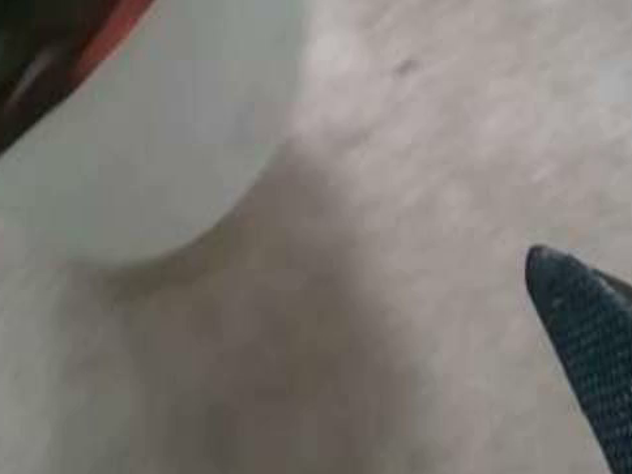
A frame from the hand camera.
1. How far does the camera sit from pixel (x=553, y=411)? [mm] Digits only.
384
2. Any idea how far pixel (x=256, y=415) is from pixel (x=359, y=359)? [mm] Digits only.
67
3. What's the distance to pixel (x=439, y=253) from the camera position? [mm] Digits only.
426
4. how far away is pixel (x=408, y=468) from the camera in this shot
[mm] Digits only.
354
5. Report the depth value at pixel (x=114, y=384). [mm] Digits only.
342
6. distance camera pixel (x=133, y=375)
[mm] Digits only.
348
